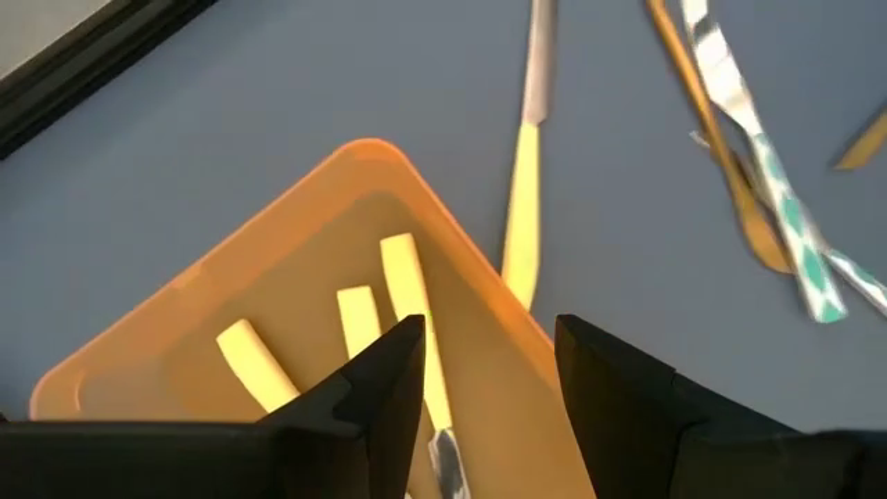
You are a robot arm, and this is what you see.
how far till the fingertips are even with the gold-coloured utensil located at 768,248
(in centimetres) 15.9 centimetres
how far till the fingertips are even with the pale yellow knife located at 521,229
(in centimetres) 14.4 centimetres
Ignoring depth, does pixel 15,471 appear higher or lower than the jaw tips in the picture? lower
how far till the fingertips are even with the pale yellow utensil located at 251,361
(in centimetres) 10.4 centimetres
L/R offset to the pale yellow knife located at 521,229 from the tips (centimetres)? right by 3.1 centimetres
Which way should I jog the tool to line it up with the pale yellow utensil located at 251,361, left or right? left
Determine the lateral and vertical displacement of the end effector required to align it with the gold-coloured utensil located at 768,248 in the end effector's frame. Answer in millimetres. right by 184 millimetres, down by 34 millimetres
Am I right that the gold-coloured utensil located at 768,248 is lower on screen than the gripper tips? no
